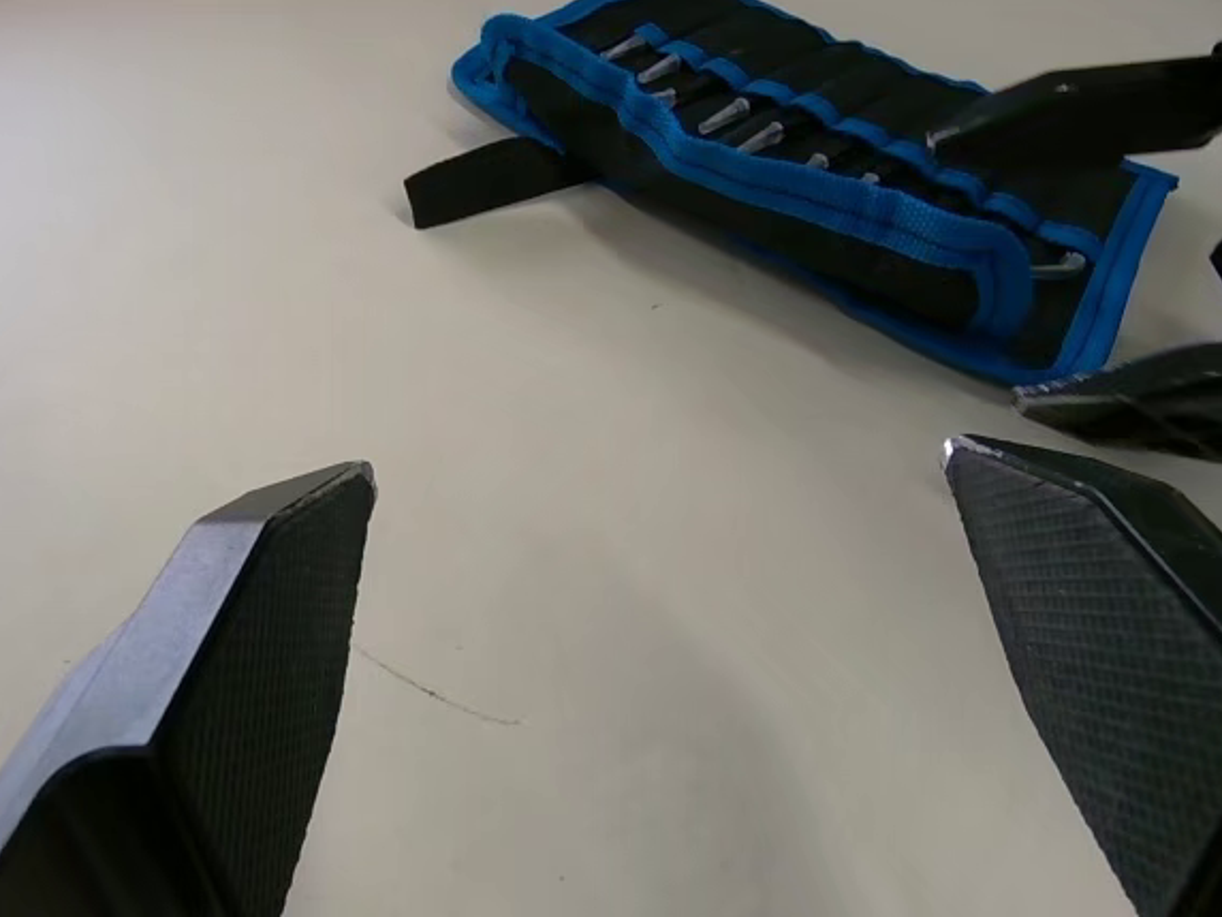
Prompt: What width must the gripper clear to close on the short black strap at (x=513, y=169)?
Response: Approx. 1.7 cm

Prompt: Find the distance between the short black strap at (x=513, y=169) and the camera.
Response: Approx. 23.4 cm

